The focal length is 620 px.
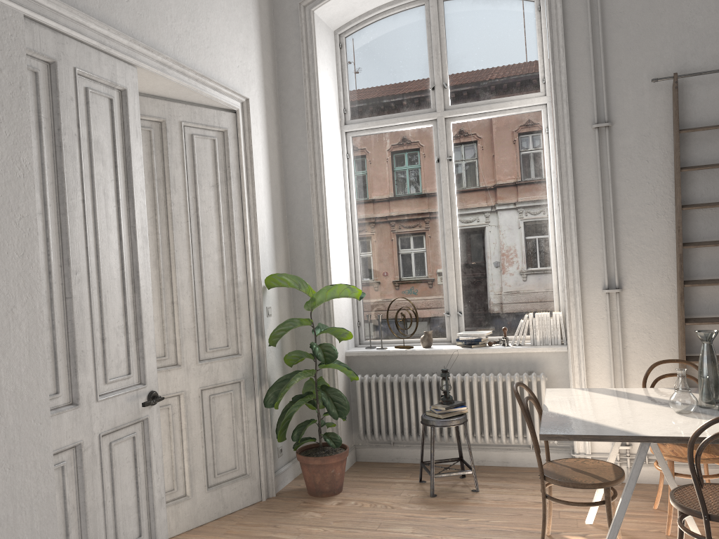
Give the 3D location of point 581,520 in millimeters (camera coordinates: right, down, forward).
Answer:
(1355, 1498, 3797)

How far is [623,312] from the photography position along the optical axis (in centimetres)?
437

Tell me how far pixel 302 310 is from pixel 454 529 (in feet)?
6.94

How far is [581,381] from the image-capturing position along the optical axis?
444 centimetres

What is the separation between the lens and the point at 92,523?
293 centimetres

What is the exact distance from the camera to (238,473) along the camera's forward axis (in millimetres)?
4369

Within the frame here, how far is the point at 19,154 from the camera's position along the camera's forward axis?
8.66 feet

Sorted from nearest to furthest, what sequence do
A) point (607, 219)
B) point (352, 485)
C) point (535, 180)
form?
1. point (607, 219)
2. point (352, 485)
3. point (535, 180)

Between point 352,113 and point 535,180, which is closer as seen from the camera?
point 535,180

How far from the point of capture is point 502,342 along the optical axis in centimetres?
497

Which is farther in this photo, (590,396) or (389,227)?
(389,227)

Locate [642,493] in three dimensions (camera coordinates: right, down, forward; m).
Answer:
(1.89, 1.46, 4.17)

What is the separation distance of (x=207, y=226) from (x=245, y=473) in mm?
1760

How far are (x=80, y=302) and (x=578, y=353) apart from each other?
10.8ft

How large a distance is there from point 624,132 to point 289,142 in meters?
2.55

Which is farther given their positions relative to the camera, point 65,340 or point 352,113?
point 352,113

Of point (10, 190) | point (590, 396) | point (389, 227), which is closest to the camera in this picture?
point (10, 190)

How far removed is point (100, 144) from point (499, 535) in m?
3.10

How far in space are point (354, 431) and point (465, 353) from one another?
120cm

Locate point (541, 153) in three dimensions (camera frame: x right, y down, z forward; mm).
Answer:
(1458, -977, 5002)

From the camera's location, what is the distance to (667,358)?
14.1ft

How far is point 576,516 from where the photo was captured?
3.85 metres

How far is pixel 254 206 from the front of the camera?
4554 mm
